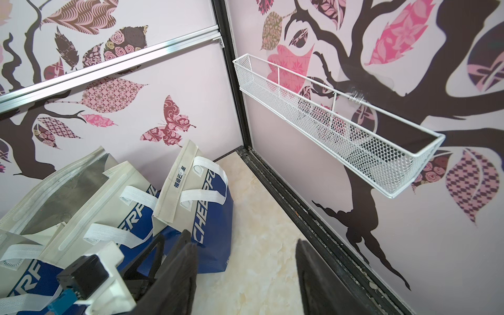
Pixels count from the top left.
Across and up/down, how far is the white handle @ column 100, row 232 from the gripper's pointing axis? left 28.3 centimetres, then down 19.6 centimetres
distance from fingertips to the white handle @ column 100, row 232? roughly 38.7 centimetres
